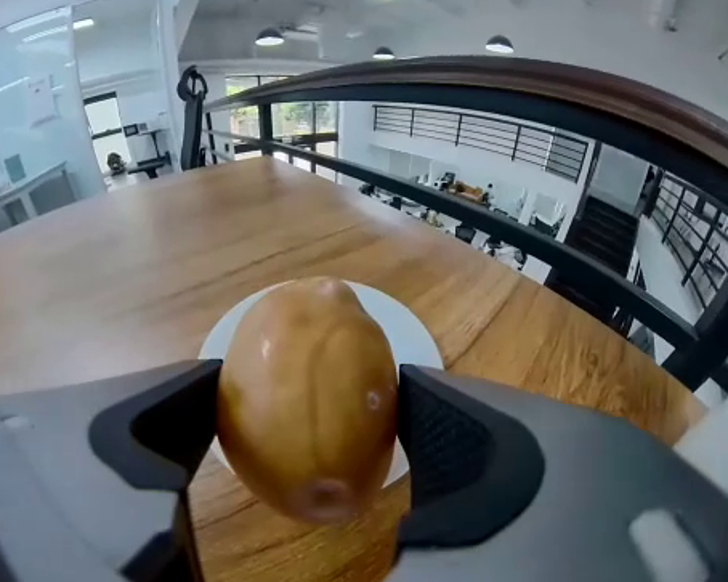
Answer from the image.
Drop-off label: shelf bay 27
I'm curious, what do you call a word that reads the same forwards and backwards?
A palindrome
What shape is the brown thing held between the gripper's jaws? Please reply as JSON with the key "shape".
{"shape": "oval"}
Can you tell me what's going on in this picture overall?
A gripper with black-padded jaws is holding a smooth, orange-brown, egg-shaped item above a white disc on a wooden table. The table stands beside a dark railing on an upper level, overlooking a bright, white-walled room with desks below. A staircase and hanging lamps can be seen in the background.
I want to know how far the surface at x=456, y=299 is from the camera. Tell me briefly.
Roughly 23 cm from the viewpoint.
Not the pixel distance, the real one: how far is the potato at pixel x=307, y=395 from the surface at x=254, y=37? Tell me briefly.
605 cm or so.
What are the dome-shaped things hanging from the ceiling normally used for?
Lighting the room
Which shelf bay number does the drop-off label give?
Bay 27
